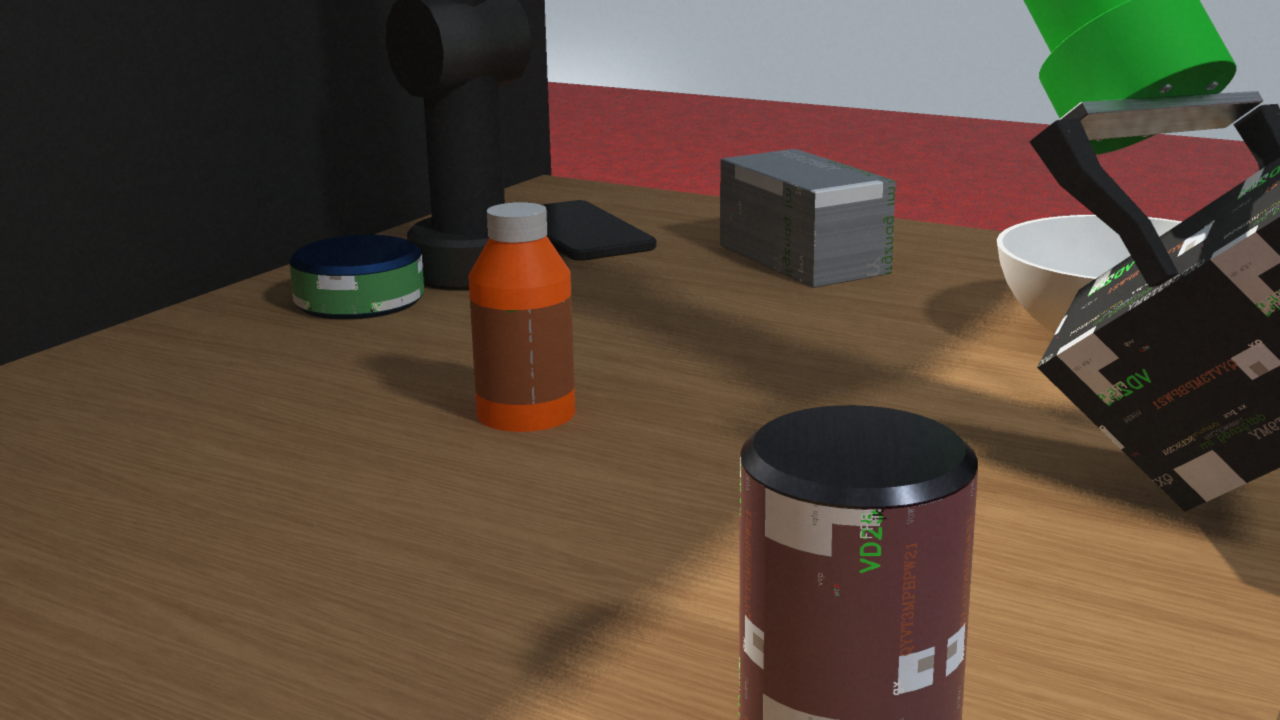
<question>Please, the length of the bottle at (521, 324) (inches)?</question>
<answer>4.6 inches</answer>
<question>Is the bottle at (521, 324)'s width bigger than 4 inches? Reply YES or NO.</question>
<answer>NO</answer>
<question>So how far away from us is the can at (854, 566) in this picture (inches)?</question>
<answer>17.4 inches</answer>
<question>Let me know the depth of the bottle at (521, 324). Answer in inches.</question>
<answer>29.4 inches</answer>
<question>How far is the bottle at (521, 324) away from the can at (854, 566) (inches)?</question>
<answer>13.4 inches</answer>
